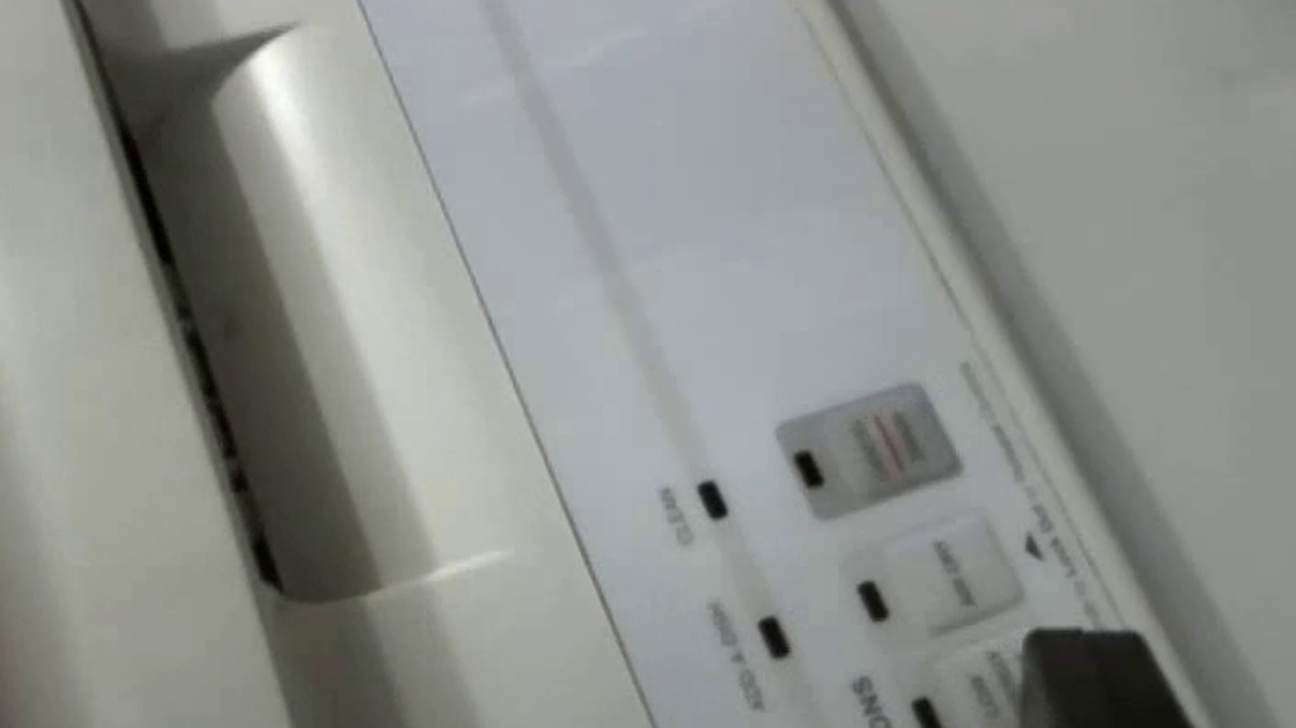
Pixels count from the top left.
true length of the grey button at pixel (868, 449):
24 mm
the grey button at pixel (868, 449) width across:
17 mm
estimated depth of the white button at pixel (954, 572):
194 mm
